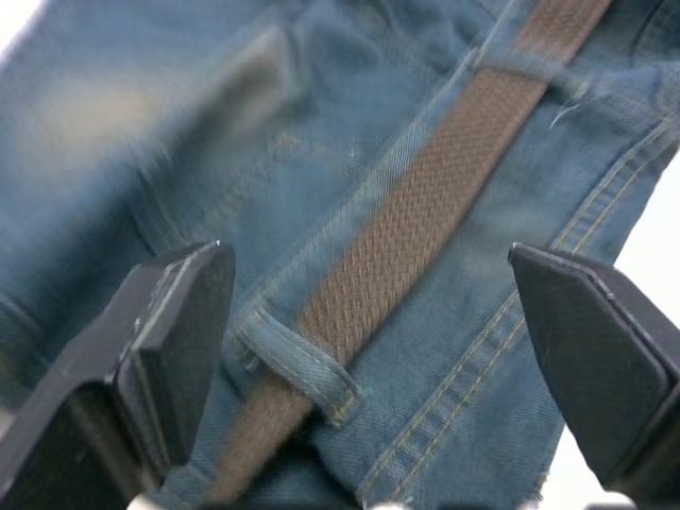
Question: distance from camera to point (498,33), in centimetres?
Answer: ~23.8 centimeters

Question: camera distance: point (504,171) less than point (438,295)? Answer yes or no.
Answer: no

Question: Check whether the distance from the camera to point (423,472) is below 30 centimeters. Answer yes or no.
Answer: yes

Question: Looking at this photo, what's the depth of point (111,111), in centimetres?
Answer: ~20.1 centimeters

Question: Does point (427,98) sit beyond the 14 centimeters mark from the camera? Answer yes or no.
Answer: yes

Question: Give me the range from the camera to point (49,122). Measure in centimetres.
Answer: ~19.5 centimeters

